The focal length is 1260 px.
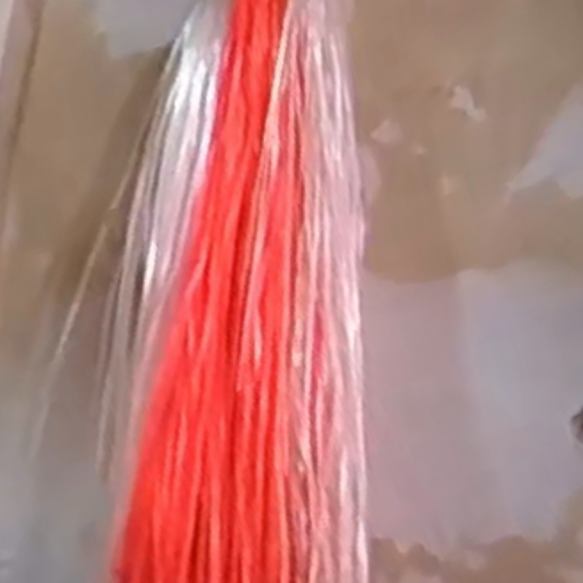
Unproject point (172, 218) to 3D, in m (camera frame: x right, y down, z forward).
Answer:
(-0.112, -0.068, 1.190)

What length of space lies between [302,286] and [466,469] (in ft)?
0.791

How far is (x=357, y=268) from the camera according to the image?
1198 mm

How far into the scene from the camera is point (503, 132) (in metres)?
1.213

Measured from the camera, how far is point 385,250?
1.280m

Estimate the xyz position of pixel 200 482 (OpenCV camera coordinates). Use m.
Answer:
(-0.085, 0.177, 1.159)

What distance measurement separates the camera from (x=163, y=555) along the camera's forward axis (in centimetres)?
115.0

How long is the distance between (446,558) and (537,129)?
0.418m

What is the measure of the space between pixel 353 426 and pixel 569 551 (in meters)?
0.234

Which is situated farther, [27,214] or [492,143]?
[27,214]

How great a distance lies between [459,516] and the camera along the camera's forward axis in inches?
47.83

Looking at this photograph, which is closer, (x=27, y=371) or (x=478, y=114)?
(x=478, y=114)

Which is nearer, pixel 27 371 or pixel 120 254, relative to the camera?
pixel 120 254

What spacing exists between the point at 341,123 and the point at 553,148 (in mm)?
202

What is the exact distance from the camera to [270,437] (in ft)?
3.823

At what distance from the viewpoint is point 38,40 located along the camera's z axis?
1.377m

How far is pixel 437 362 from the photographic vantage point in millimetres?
1208

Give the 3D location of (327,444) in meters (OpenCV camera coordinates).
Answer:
(0.034, 0.145, 1.183)

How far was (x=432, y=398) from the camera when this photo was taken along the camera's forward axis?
1.212m

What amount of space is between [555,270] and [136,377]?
0.403m

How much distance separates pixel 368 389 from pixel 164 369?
0.204 meters
